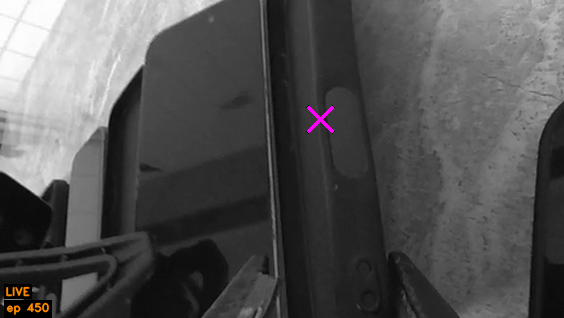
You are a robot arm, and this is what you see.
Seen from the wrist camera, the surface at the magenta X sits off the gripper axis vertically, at 3.2 centimeters up.
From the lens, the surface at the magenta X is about 8.8 centimeters away.
